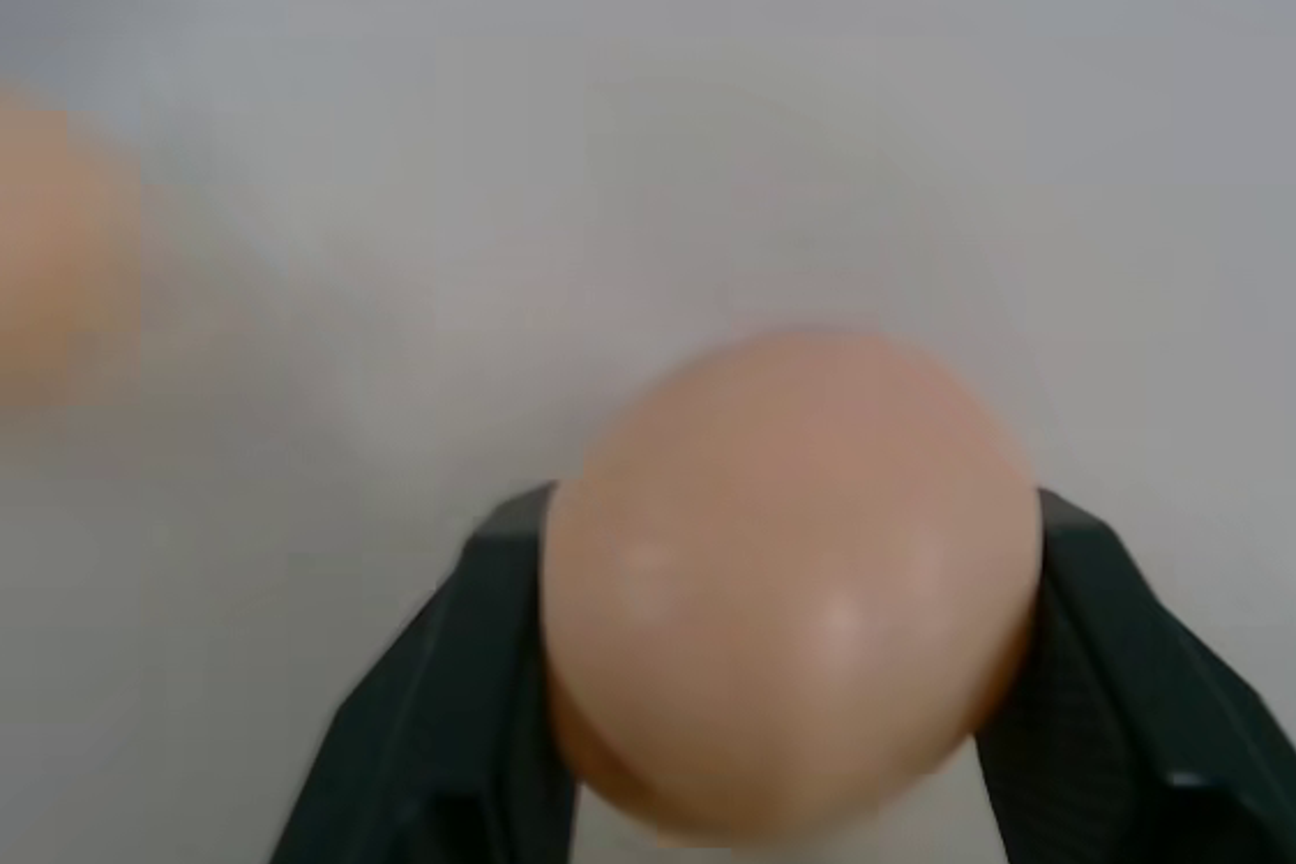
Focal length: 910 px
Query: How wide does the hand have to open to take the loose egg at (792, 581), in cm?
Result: 3.8 cm or so.
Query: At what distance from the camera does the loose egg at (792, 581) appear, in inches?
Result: I'd say 2.4 in.
